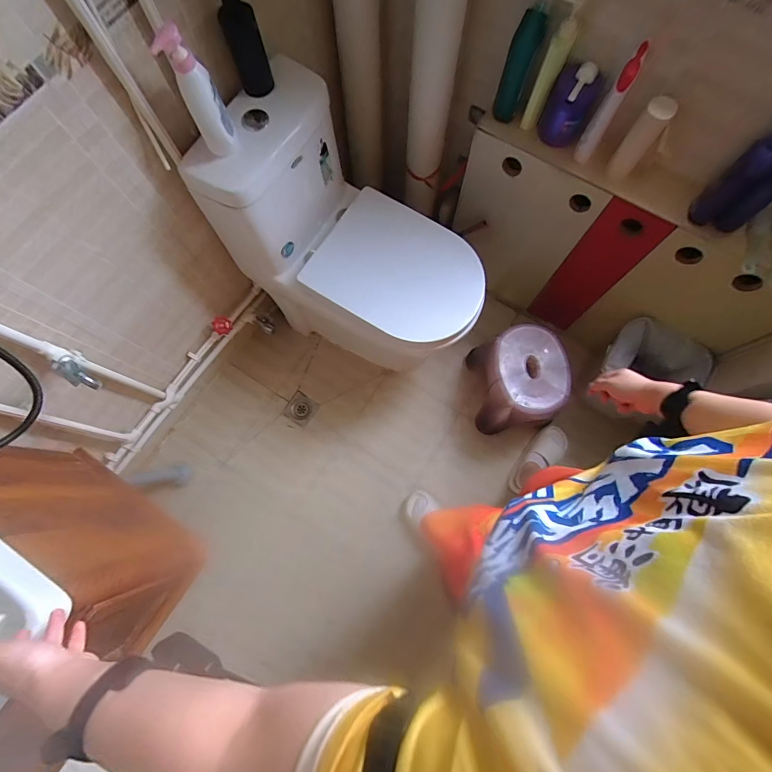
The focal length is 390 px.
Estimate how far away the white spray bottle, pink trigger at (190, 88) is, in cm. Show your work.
Edges: (160, 28), (232, 152)
Real span ≈ 24.0 cm
Span in pixels = √((232 - 160)² + (152 - 28)²) = 143 px
Depth = focal length × real span / span in pixels = 390 × 24.0 / 143 = 65.5 cm
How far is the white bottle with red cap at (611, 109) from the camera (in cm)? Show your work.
Edges: (647, 39), (577, 161)
Real span ≈ 27.9 cm
Span in pixels = √((647 - 577)² + (161 - 39)²) = 141 px
Depth = focal length × real span / span in pixels = 390 × 27.9 / 141 = 77.2 cm
